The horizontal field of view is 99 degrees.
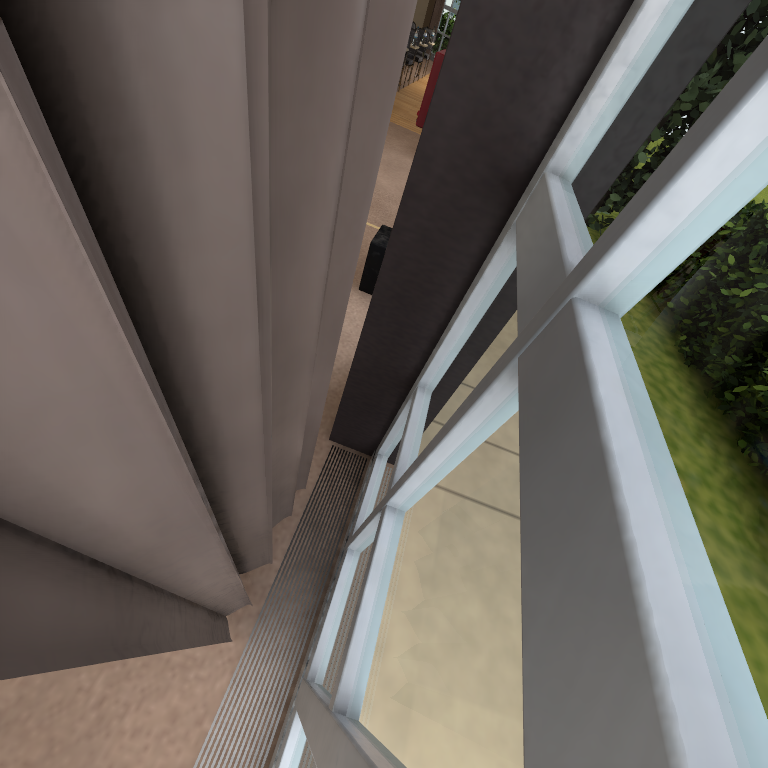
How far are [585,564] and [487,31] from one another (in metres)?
0.79

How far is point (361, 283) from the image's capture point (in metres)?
2.52

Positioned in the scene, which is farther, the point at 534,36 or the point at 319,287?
the point at 534,36

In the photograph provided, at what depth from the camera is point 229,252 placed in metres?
0.23

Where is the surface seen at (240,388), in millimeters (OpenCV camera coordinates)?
(-160, 5, 361)

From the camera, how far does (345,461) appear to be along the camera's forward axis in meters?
1.68

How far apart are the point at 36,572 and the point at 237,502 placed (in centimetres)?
44.3

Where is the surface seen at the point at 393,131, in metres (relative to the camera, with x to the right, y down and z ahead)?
(0.159, -4.225, 5.407)

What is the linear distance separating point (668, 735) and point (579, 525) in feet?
0.31

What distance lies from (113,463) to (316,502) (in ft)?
4.63

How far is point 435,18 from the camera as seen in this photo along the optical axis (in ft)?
37.29

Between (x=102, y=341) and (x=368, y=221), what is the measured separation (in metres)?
3.56

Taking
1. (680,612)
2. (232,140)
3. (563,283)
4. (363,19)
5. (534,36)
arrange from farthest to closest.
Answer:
(534,36), (563,283), (363,19), (232,140), (680,612)

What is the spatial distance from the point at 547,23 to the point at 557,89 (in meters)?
0.09

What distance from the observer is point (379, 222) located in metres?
3.35

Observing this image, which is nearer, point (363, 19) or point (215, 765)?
point (363, 19)

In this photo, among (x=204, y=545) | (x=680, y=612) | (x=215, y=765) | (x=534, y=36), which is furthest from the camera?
(x=215, y=765)

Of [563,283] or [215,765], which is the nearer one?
[563,283]

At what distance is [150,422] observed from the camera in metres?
0.19

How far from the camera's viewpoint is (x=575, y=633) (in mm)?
179

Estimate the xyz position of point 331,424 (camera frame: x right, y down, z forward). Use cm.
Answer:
(-29.1, 22.5, 179.1)

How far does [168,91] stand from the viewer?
0.521 ft

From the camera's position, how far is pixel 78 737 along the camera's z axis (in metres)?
0.95
